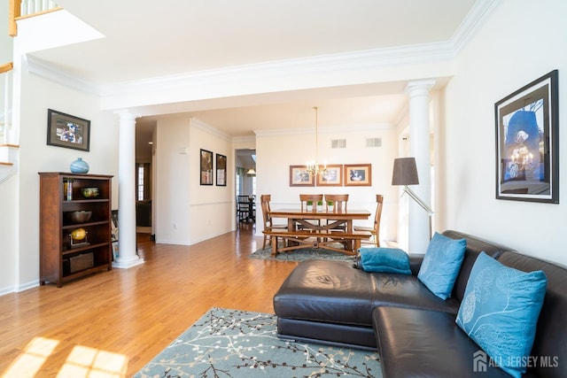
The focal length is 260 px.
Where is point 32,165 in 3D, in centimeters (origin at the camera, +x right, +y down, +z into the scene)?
(-305, -29, 312)

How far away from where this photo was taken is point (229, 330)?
2088mm

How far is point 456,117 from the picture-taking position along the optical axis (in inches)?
106

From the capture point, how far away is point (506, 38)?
186cm

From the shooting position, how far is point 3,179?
286 cm

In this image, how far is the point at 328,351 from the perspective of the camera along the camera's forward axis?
181 centimetres

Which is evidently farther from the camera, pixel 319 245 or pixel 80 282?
pixel 319 245

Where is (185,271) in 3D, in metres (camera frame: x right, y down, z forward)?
(-1.42, 1.19, 3.71)

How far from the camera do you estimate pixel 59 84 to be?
11.1ft

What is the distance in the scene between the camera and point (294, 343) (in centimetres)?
190

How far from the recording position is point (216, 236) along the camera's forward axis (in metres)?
6.48

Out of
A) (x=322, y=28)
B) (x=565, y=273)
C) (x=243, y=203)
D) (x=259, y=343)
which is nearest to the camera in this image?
(x=565, y=273)

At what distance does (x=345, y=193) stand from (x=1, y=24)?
654cm

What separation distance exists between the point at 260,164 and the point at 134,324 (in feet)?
16.1

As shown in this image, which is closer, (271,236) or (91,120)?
(91,120)

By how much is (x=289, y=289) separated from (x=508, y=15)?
254 centimetres

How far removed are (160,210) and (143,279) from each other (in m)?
2.64

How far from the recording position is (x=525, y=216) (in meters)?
1.66

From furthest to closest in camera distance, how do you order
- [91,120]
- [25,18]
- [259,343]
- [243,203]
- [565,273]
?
[243,203], [91,120], [25,18], [259,343], [565,273]

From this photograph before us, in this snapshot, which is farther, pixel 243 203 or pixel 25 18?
pixel 243 203

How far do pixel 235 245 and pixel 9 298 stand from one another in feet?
10.8

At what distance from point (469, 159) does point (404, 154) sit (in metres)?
3.22

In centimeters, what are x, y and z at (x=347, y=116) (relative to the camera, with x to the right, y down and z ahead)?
(136, -154, 544)
